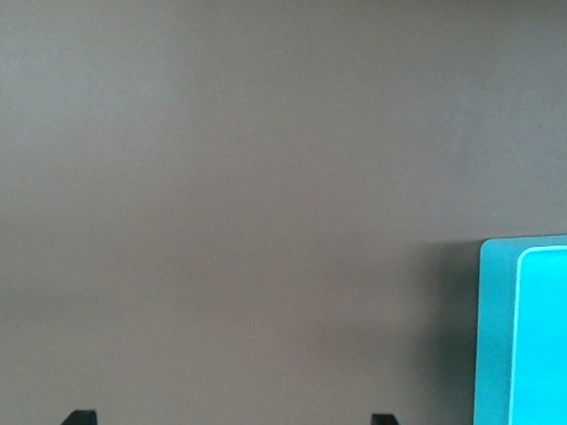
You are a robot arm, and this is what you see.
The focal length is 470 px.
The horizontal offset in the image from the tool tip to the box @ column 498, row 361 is 26.3 cm right.
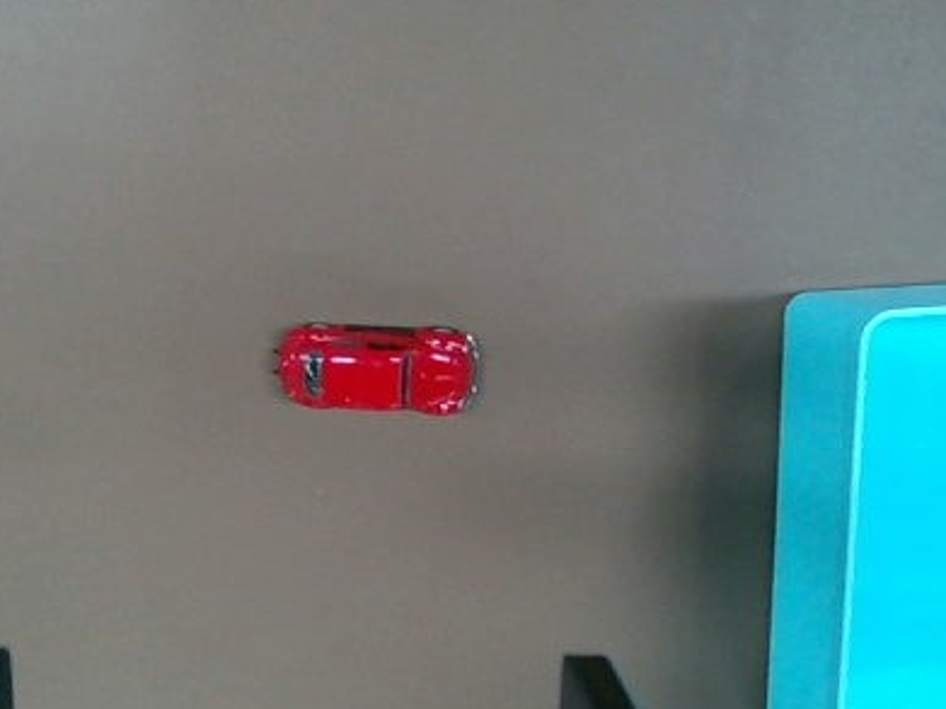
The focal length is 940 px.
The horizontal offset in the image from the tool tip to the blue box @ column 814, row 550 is 26.3 cm right.
